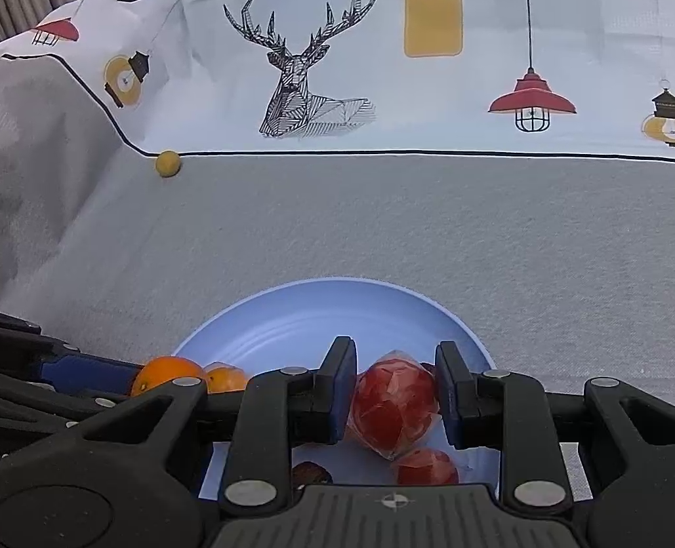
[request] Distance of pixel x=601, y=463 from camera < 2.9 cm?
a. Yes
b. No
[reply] b
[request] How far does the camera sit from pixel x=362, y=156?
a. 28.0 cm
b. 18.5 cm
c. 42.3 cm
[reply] c
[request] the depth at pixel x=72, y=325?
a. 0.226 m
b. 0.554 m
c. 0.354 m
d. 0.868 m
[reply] c
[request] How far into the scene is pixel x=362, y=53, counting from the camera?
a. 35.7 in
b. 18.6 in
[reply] b
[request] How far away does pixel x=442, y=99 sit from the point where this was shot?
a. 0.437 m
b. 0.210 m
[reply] a
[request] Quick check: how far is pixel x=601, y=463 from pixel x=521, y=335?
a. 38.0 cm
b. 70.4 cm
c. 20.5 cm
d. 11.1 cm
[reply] c
